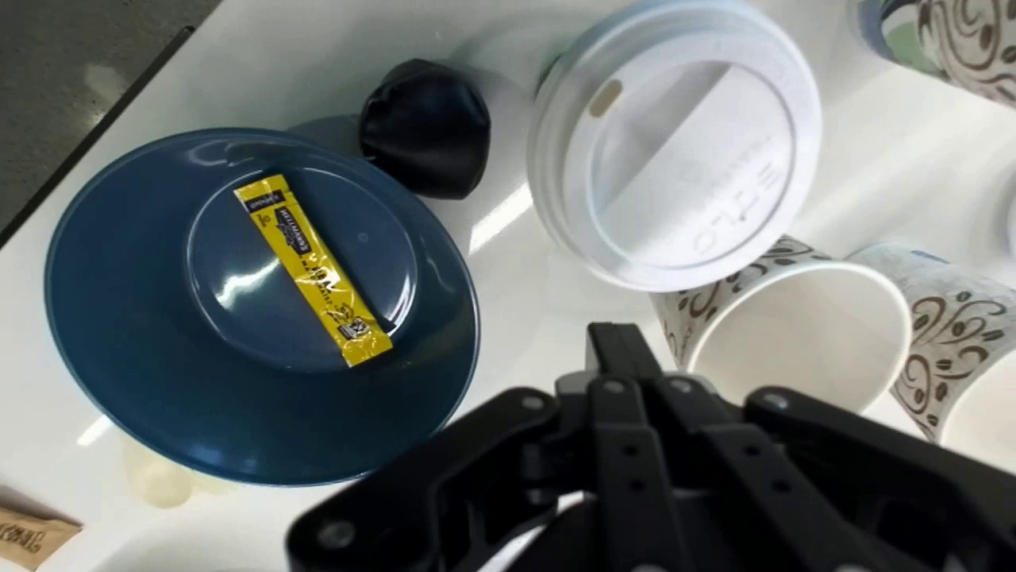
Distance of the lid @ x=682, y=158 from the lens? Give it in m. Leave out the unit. 0.167
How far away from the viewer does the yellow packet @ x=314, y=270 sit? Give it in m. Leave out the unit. 0.287
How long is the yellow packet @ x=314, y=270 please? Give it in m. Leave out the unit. 0.106
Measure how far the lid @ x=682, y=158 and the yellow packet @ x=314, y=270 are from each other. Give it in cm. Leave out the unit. 19.2
